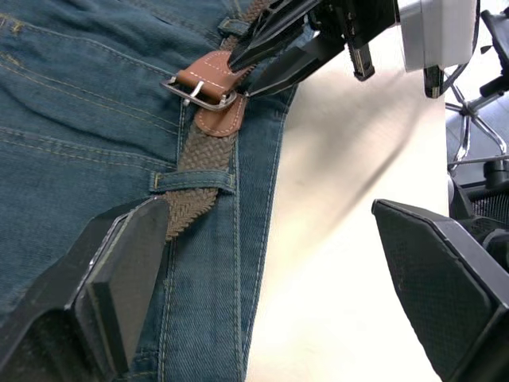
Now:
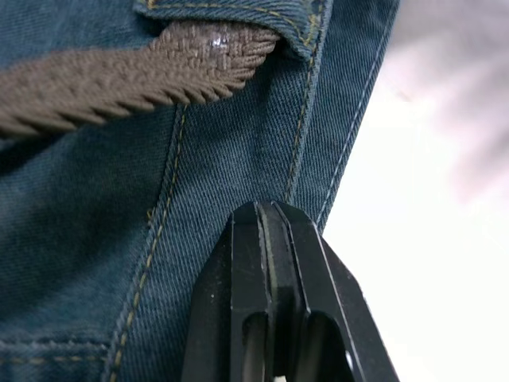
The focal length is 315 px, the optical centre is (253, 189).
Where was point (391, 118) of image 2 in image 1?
[295, 202]
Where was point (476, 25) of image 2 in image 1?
[334, 134]
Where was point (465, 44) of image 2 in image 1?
[330, 147]
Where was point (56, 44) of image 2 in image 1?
[107, 205]
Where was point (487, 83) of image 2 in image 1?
[346, 167]
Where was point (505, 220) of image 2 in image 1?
[367, 245]
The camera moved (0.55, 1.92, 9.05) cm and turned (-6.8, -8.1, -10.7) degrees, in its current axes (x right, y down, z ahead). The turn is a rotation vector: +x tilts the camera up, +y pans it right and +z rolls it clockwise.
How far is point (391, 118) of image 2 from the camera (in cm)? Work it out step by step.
In image 1: (295, 202)
Lens distortion: small
Without the rotation = (295, 202) rotated by (6.8, 8.1, 10.7) degrees = (342, 177)
Parallax in y = 177 − 118 = 59 px
Pixels from centre = 177 − 189 = -12 px
Depth = (focal length × move down − pixels from centre × move ahead) / parallax = (315 × 1.92 − (-12) × 9.05) / 59 = (604.8 − (-108.6)) / 59 = 713.4 / 59 = 12.1 cm
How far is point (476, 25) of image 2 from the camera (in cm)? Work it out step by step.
In image 1: (334, 134)
Lens distortion: small
Without the rotation = (334, 134) rotated by (6.8, 8.1, 10.7) degrees = (400, 113)
Parallax in y = 113 − 25 = 88 px
Pixels from centre = 113 − 189 = -76 px
Depth = (focal length × move down − pixels from centre × move ahead) / parallax = (315 × 1.92 − (-76) × 9.05) / 88 = (604.8 − (-687.8)) / 88 = 1292.6 / 88 = 14.7 cm
